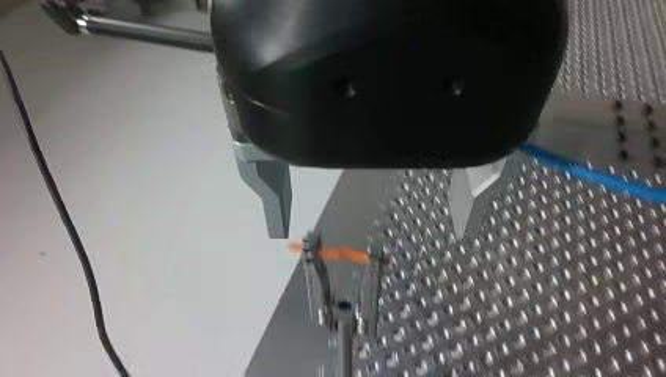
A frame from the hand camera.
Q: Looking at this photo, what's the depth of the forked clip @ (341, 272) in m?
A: Estimated at 0.38 meters.
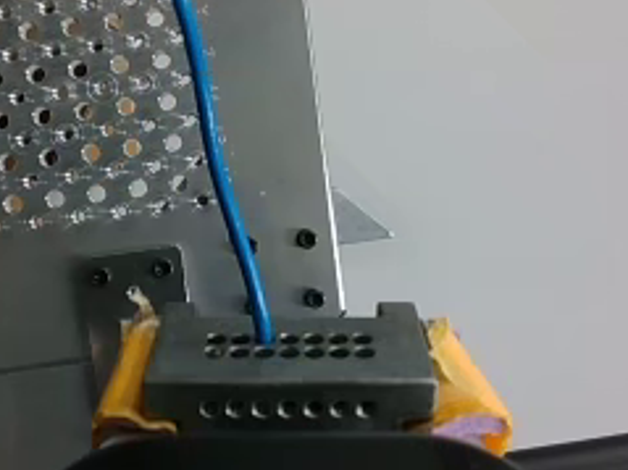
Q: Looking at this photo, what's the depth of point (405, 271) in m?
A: Estimated at 0.43 meters.
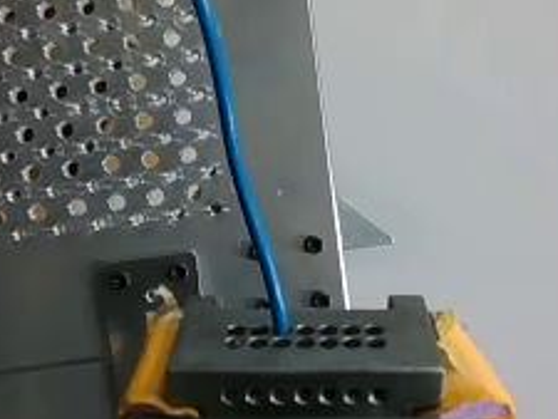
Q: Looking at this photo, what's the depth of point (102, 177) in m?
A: Estimated at 0.39 meters.
